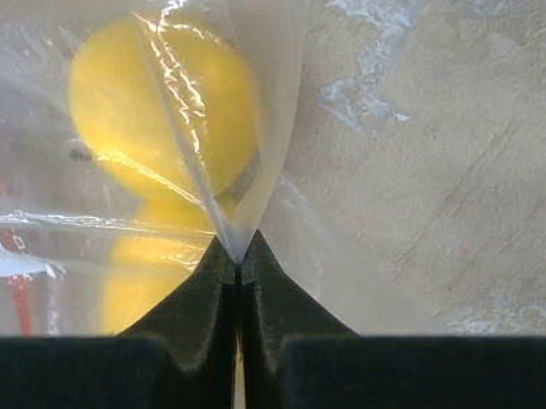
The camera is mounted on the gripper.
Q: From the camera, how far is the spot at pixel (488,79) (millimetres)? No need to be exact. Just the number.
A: 203
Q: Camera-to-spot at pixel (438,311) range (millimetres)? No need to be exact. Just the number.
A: 239
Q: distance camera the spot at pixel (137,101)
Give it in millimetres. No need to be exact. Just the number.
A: 193
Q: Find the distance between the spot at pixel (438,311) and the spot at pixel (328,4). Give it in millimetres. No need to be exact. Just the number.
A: 137
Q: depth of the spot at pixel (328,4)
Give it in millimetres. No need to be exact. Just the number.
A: 214
